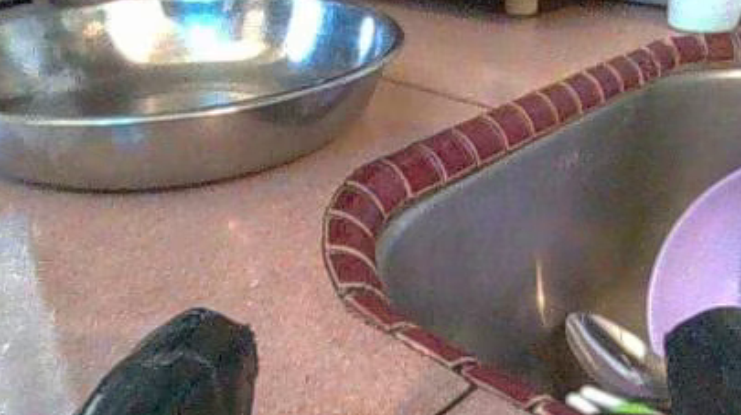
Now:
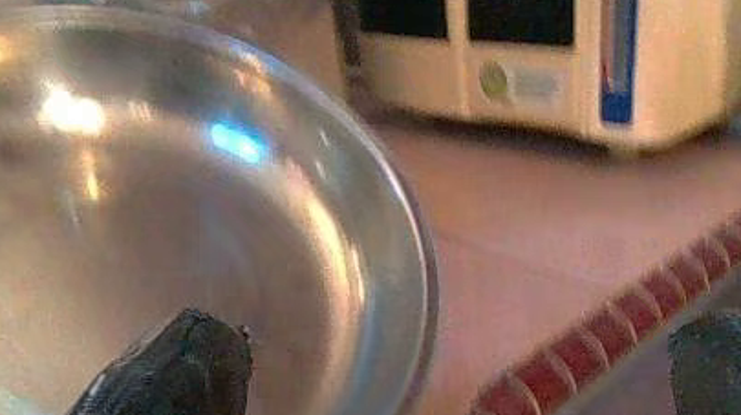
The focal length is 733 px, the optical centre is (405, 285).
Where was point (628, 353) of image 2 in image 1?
[499, 157]
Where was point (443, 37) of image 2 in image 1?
out of view
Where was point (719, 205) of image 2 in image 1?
[602, 51]
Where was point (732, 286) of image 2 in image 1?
[605, 118]
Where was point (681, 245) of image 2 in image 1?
[561, 79]
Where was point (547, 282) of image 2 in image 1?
[432, 101]
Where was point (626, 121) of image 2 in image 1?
out of view
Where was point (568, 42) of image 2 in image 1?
out of view
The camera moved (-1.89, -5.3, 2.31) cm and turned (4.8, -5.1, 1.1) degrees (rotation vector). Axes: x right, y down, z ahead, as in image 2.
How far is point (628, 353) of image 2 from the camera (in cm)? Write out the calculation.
In image 1: (499, 157)
Lens distortion: small
Corrected for the turn = (499, 157) rotated by (-4.8, 5.1, -1.1) degrees = (563, 216)
Shift in y = 216 - 353 = -137 px
Pixels from centre = 216 - 285 = -69 px
Depth = (focal length * move down - pixels from centre * move ahead) / shift = (733 * (-5.3) - (-69) * 2.31) / (-137) = (-3884.9 - (-159.39)) / (-137) = -3725.51 / (-137) = 27.2 cm
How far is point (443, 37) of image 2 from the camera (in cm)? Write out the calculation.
In image 1: out of view, so can't triangulate
Depth ~ 43.2 cm
